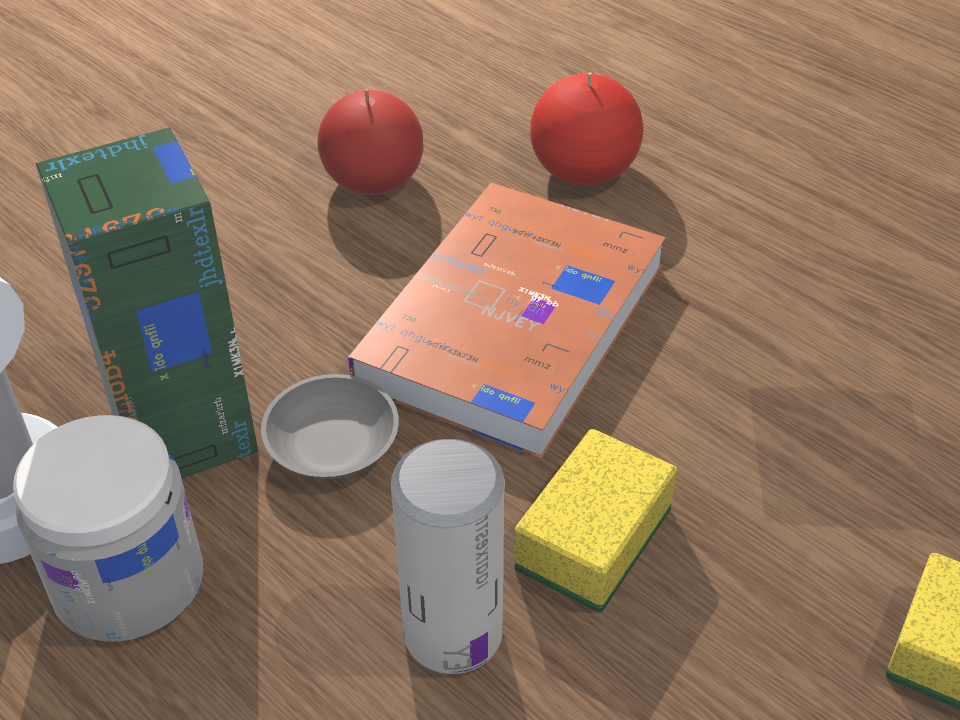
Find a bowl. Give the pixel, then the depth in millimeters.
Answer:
(329, 426), 809 millimeters

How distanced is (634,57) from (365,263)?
33.2 cm

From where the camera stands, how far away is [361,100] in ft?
3.07

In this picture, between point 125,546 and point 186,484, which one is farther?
point 186,484

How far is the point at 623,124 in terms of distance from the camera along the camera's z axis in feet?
3.06

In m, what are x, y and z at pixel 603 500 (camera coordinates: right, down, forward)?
(0.068, 0.077, 0.724)

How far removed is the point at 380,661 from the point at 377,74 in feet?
1.82

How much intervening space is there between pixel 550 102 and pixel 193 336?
0.35 meters

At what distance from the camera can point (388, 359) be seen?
2.681 ft

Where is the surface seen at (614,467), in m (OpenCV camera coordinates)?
(0.076, 0.060, 0.740)

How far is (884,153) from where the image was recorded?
1006mm

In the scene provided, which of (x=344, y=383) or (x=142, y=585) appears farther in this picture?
(x=344, y=383)

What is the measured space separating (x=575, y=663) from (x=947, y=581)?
19.9cm

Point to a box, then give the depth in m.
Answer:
(153, 294), 0.685 m

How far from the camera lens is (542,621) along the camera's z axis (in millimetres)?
715

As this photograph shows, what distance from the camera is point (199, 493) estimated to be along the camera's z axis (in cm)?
77.8

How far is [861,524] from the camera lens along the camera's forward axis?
75.9cm

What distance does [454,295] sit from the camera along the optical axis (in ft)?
2.81
